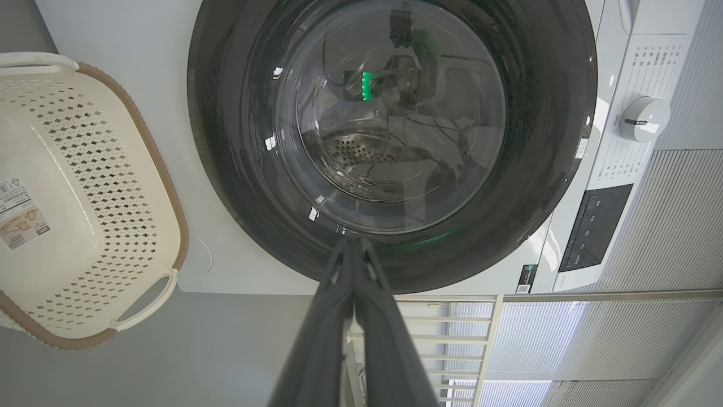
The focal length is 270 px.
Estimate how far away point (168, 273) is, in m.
0.38
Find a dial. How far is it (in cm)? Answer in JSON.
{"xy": [643, 117], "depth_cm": 28.0}
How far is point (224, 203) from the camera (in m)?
0.37
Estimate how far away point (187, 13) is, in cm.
29.6
